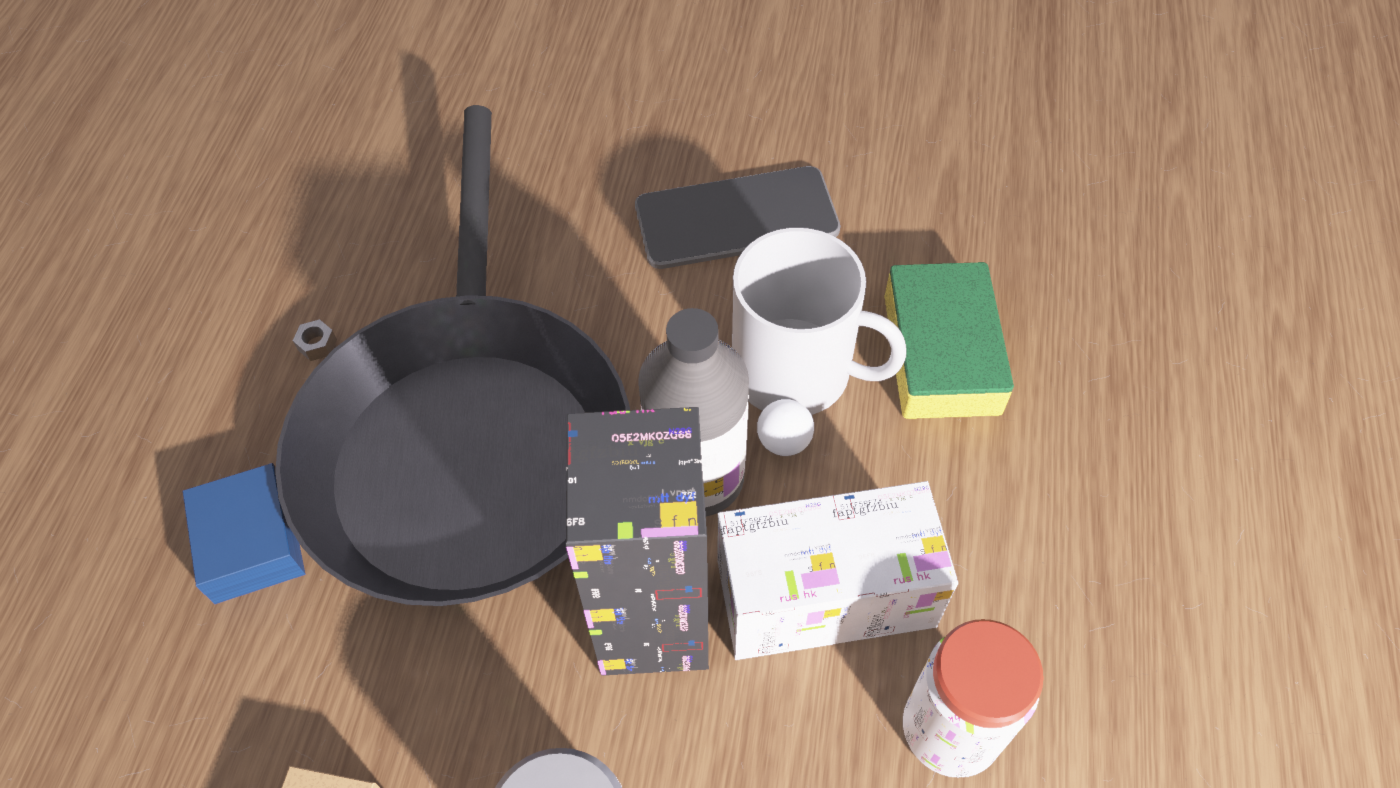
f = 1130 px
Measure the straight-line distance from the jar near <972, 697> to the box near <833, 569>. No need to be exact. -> That's roughly 12 cm.
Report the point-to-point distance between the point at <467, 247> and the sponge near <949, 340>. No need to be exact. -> I'd say 36 cm.
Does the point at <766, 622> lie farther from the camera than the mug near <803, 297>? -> no
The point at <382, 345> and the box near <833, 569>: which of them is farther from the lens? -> Looks like the point at <382, 345>.
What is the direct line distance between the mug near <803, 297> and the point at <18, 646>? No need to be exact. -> roughly 58 cm
